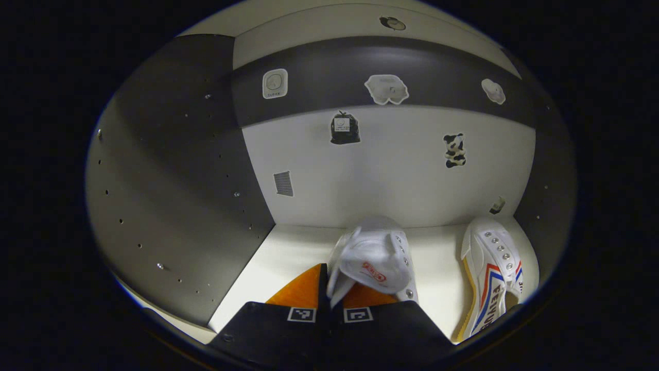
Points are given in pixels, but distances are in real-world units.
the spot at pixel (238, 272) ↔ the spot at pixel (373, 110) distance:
30 centimetres
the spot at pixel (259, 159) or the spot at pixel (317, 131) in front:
the spot at pixel (317, 131)
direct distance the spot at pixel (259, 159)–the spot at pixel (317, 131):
10 centimetres
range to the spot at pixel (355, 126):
18 centimetres
